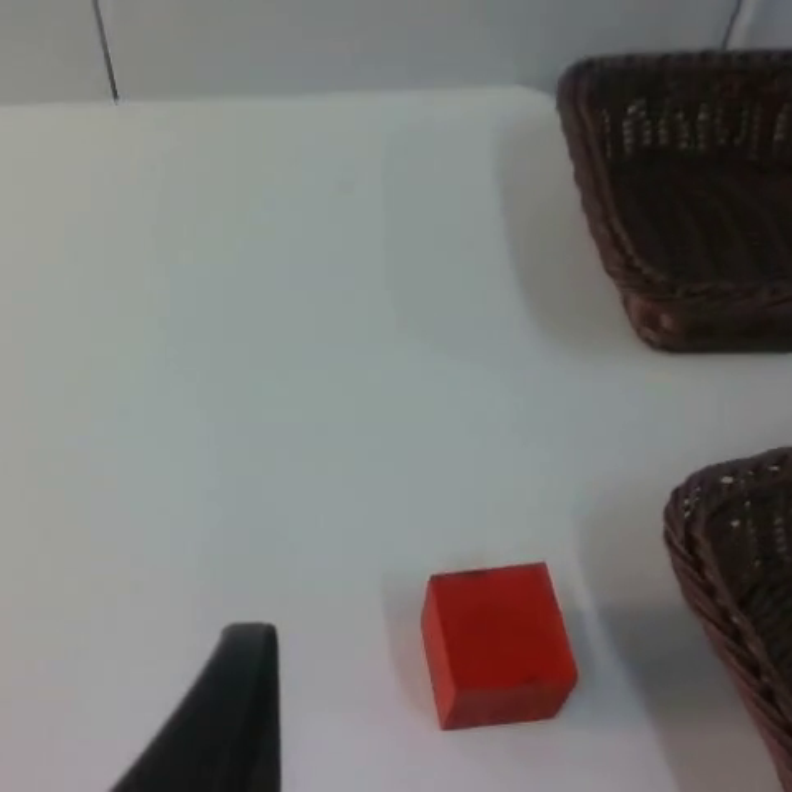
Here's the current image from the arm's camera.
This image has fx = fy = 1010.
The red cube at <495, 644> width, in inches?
2.3in
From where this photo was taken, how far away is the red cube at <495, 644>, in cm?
39.1cm
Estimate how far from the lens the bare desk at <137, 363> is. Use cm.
53.6cm
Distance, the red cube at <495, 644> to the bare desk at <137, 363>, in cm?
24.7cm
